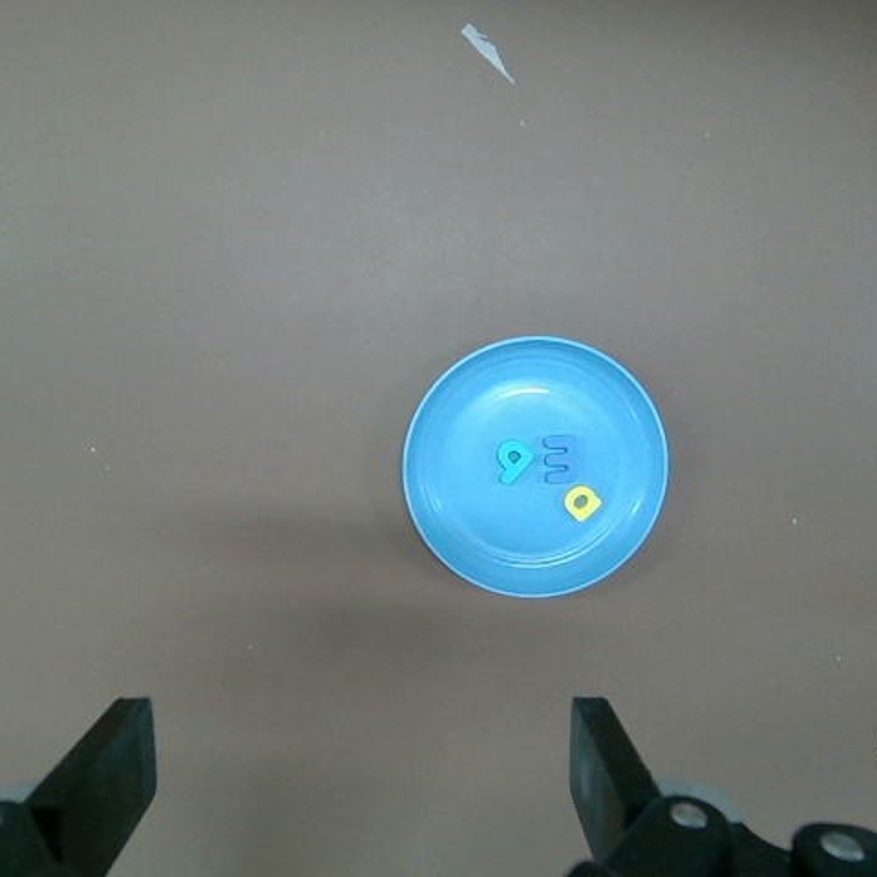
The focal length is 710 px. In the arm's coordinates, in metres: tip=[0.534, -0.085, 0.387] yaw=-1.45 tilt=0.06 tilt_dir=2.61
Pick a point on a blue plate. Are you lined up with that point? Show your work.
Blue plate: at (477, 521)
Spot straight below the gripper: (415, 461)
Offset right in the image ~ 0.046 m
Offset up in the image ~ -0.049 m
Image right, in the arm's axes = (cos(yaw), sin(yaw)) = (cos(-1.45), sin(-1.45)) = (0.121, -0.993)
Image up, in the arm's axes = (-sin(yaw), cos(yaw)) = (0.993, 0.121)
Move = offset right * image right + offset up * image up = 0.046 * (0.121, -0.993) + (-0.049) * (0.993, 0.121) = (-0.043, -0.052) m
Target = tip + move = (0.534, -0.085) + (-0.043, -0.052) = (0.491, -0.137) m
Distance to move = sqrt((-0.043)**2 + (-0.052)**2) = 0.067 m
Lined up (within 0.02 m)? 0.067 >= 0.02, so no
